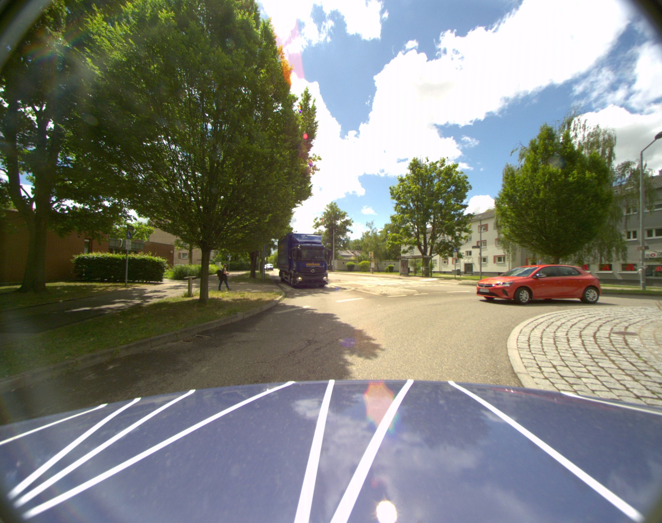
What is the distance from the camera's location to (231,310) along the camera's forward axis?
25.6 ft

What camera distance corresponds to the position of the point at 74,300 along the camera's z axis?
9.09 m

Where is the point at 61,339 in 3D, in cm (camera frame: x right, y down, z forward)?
(-570, 158, 489)

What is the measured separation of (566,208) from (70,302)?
963 inches

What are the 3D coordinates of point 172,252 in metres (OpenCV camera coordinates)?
(-19.91, -1.41, 28.88)

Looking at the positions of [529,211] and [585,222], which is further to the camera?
[529,211]

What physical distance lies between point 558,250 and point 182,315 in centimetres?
1959

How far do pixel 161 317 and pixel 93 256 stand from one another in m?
12.6

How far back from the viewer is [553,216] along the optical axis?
1375cm

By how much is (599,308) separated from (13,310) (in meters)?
19.6

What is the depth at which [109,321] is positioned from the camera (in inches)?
250

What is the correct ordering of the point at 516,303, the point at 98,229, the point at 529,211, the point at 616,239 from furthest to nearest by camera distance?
1. the point at 616,239
2. the point at 529,211
3. the point at 98,229
4. the point at 516,303

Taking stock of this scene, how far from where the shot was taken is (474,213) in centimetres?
2849

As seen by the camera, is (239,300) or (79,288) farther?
(79,288)

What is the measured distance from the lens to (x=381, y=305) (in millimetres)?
9621

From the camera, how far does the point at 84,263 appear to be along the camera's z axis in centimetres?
1415

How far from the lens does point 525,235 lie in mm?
14585

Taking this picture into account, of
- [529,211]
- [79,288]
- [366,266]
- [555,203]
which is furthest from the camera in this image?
[366,266]

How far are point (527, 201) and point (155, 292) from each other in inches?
859

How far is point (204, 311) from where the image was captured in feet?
24.8

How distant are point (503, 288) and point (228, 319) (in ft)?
31.9

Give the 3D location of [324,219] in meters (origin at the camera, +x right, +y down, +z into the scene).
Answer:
(-1.66, -9.93, 51.69)
